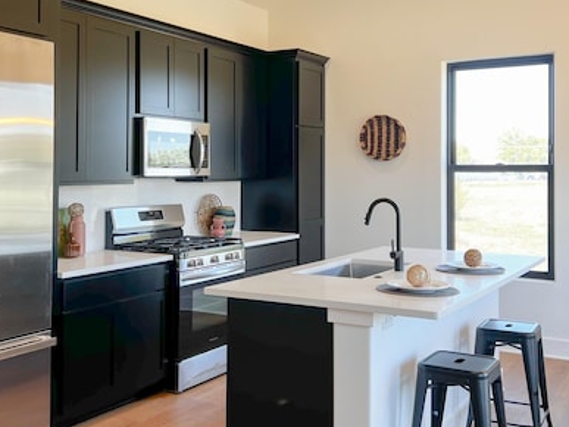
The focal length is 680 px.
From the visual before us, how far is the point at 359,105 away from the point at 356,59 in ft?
1.34

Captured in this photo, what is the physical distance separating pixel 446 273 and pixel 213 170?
2.39 metres

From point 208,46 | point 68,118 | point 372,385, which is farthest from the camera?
point 208,46

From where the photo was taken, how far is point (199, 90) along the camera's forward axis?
16.7ft

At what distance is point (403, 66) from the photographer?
19.0ft

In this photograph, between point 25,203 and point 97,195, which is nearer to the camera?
point 25,203

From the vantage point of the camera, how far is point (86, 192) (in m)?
4.53

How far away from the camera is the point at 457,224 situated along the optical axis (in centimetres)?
579

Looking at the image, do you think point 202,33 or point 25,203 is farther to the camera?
point 202,33

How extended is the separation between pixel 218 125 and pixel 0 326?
254 centimetres

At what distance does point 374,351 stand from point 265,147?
3388mm

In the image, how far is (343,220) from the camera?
20.3 ft

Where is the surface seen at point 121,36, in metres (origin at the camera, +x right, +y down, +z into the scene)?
(-1.06, -1.15, 4.35)

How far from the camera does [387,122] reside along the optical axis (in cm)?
585

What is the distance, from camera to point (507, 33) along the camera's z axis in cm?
532

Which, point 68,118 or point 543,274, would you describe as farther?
point 543,274

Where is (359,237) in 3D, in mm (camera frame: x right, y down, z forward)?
(665, 210, 6112)

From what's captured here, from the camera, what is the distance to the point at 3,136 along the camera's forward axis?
3.19 m

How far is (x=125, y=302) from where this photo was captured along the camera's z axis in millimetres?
4048

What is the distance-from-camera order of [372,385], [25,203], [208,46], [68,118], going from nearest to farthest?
[372,385] < [25,203] < [68,118] < [208,46]

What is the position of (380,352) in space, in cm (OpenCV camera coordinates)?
(38, 56, 281)

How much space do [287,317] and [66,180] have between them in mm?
1798

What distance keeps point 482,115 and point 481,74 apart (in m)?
0.34
